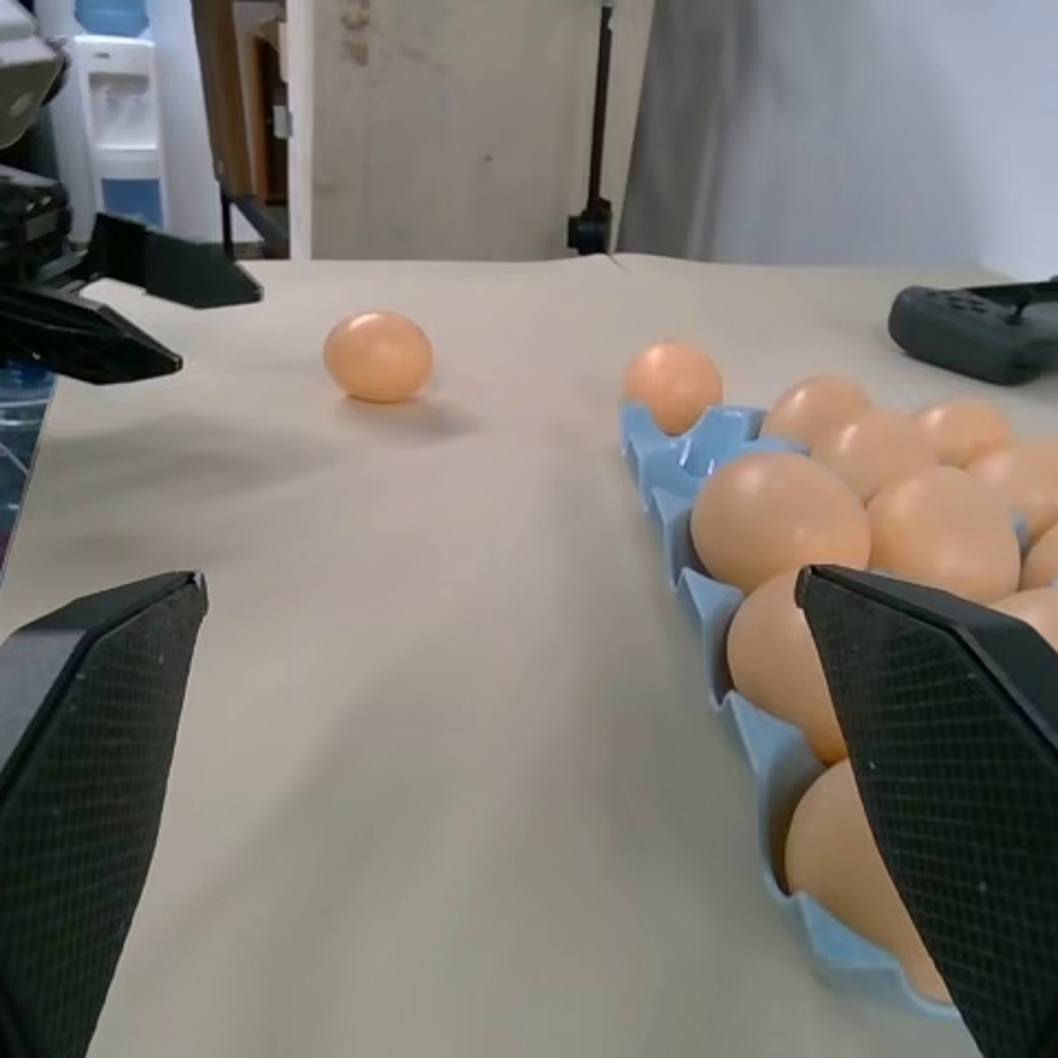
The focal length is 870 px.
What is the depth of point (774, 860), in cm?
16.0
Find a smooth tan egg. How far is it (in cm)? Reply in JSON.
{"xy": [772, 512], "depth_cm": 22.1}
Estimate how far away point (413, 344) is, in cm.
38.9
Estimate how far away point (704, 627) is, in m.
0.21
